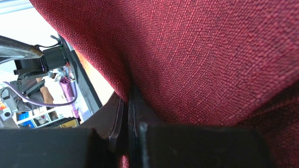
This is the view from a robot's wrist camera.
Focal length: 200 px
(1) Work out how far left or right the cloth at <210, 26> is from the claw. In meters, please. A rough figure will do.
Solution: right 0.03
